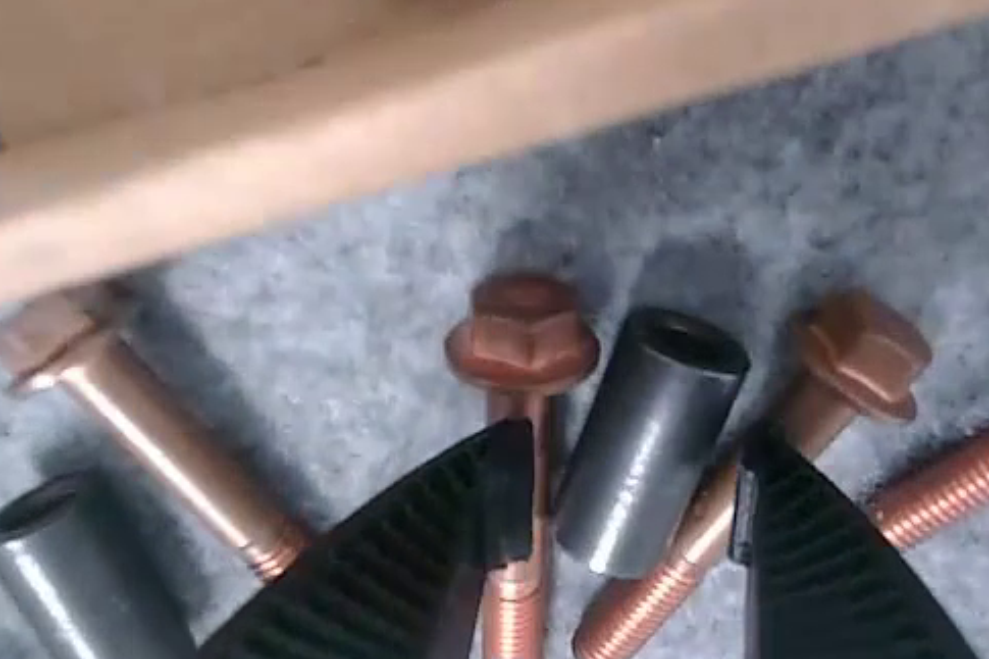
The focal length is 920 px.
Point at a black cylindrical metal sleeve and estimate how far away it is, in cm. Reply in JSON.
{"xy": [673, 378], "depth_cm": 11.7}
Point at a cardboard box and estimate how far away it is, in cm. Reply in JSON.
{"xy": [192, 72], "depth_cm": 11.9}
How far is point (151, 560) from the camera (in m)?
0.145
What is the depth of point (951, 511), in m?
0.132
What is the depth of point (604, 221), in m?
0.126
